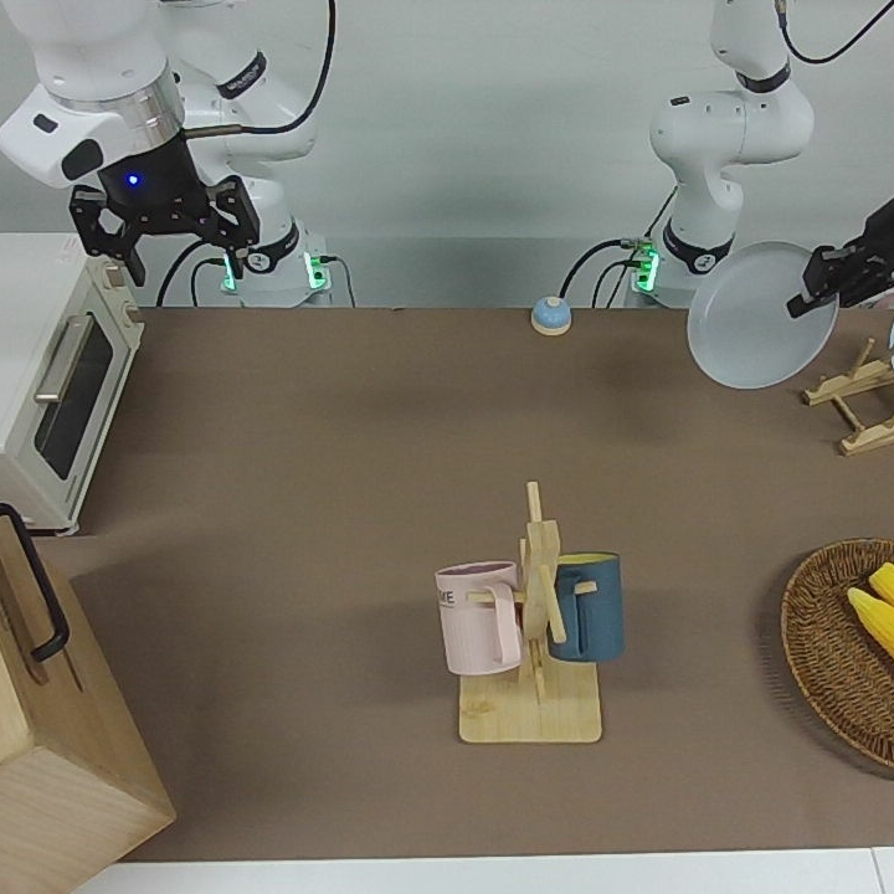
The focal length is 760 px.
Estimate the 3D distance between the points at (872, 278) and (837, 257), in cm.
6.0
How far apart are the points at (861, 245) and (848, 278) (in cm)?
4.2
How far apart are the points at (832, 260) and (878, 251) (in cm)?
4.4
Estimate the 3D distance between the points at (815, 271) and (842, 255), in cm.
3.2
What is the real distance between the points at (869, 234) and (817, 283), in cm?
7.1
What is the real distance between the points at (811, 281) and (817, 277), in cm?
2.9
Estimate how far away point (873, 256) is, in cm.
81.6
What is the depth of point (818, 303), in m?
0.896
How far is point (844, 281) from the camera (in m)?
0.844
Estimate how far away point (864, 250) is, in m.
0.807
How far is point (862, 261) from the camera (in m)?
0.822
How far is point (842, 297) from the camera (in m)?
0.882
